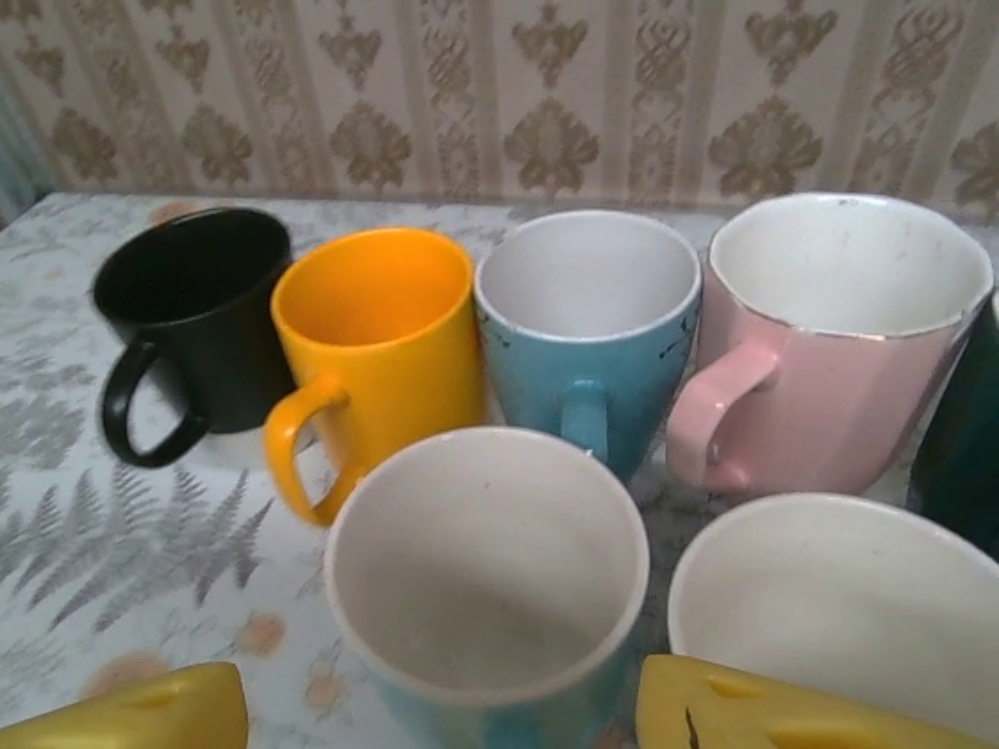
The along-axis distance from the fingertips to the black mug @ x=184, y=289 works out to 26.5 cm.
To center on the pink mug @ x=842, y=298, the arm must translate right.
Projected onto the approach axis, the distance from the fingertips to the light blue mug @ x=589, y=295 comes to 21.3 cm.
The TCP must translate sideways to align with the black mug @ x=184, y=289, by 12.0 cm left.
Measured against the claw, the light blue mug @ x=589, y=295 lies right.
From the end effector fingertips to the orange mug @ x=375, y=320 it is 24.1 cm.
